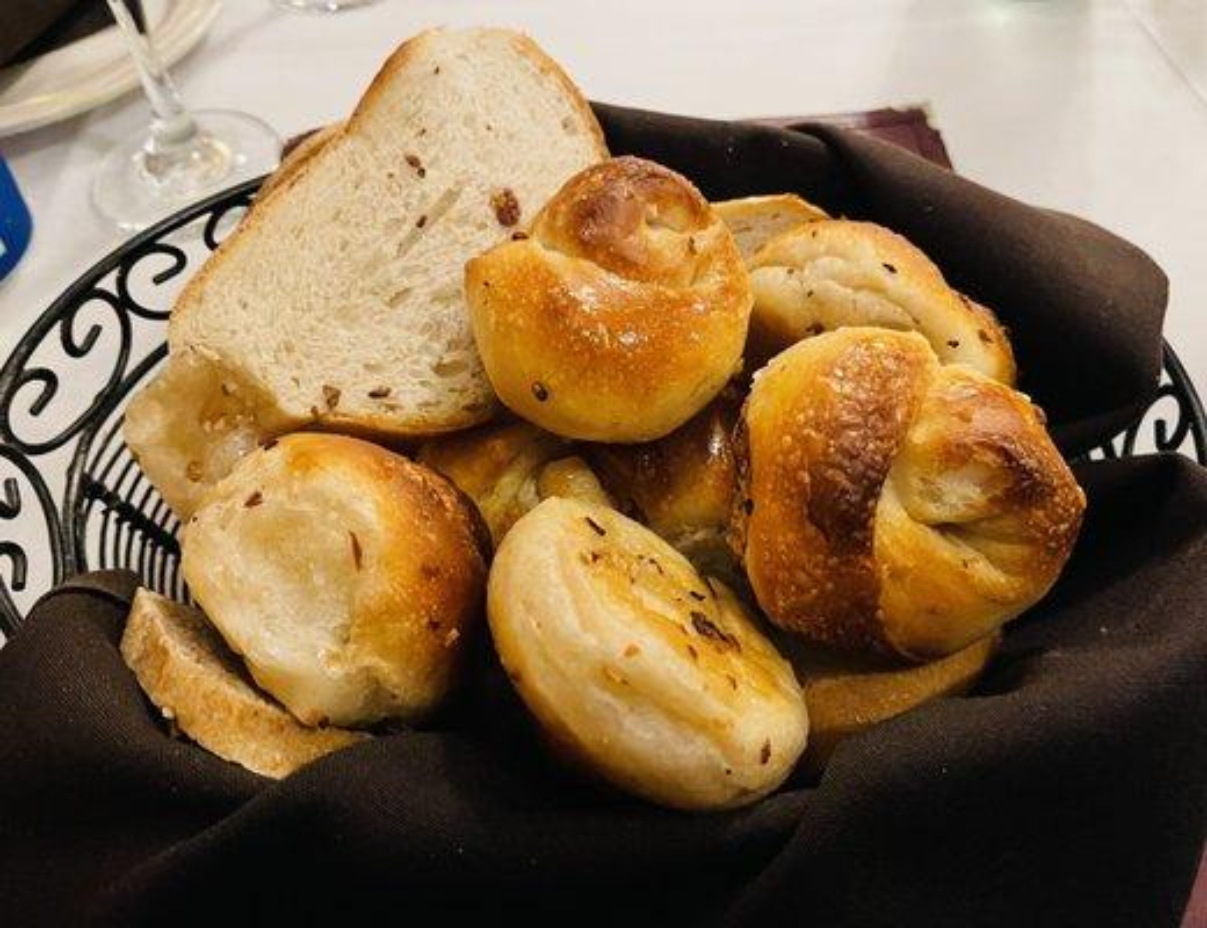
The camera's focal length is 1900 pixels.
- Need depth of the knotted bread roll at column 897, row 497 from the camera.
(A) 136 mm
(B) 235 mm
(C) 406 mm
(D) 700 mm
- (C)
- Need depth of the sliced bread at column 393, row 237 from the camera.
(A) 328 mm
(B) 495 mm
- (B)
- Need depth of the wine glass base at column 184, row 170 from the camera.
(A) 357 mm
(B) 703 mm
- (B)
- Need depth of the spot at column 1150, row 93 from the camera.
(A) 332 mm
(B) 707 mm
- (B)
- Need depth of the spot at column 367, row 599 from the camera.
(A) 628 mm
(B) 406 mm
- (B)
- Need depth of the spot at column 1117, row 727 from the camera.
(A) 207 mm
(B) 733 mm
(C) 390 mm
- (C)
